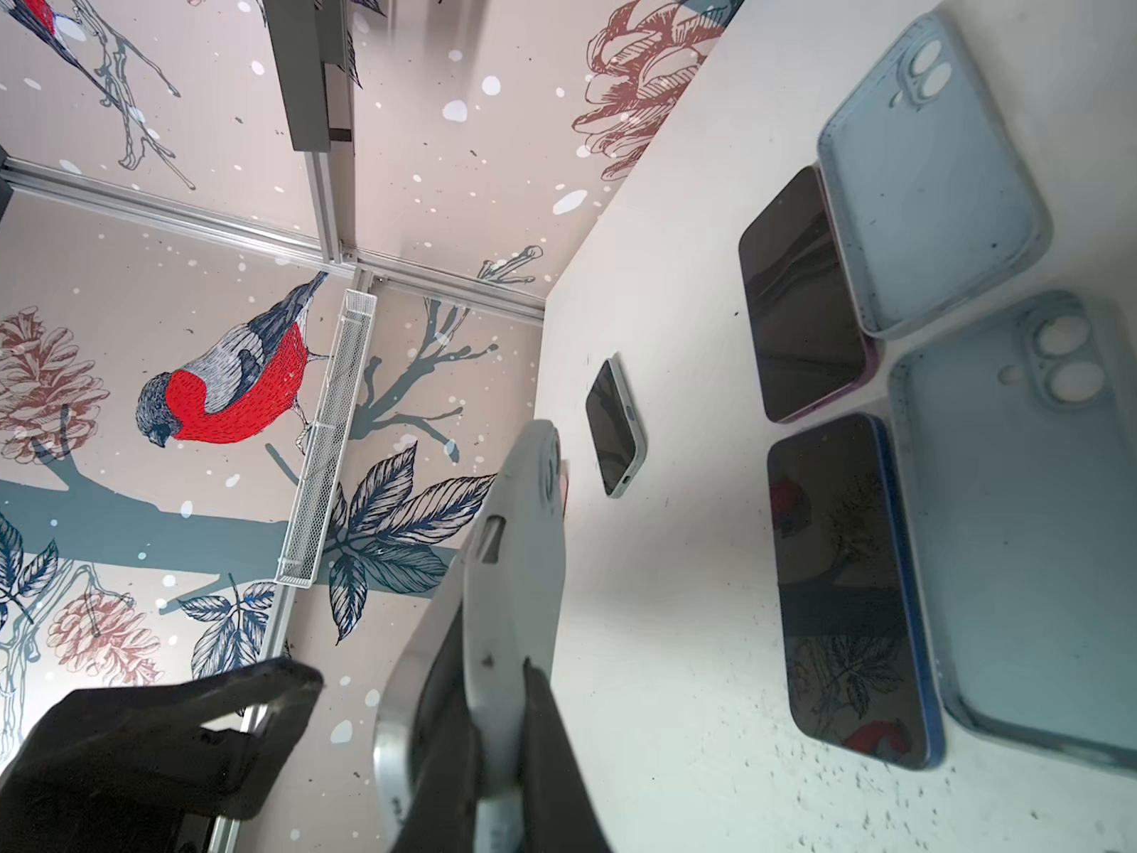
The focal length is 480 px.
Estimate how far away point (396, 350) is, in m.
0.92
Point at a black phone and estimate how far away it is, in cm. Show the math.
Position in the image: (811, 347)
Endpoints: (747, 311), (845, 277)
Span in pixels = sqrt((845 - 747)^2 + (311 - 277)^2) = 104 px
Actual span: about 6.6 cm
Distance from the camera = focal length * actual span / span in pixels = 480 * 6.6 / 104 = 30.5 cm
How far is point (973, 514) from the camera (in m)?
0.20
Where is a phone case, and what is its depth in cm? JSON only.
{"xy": [935, 205], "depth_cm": 23.2}
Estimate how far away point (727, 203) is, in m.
0.41
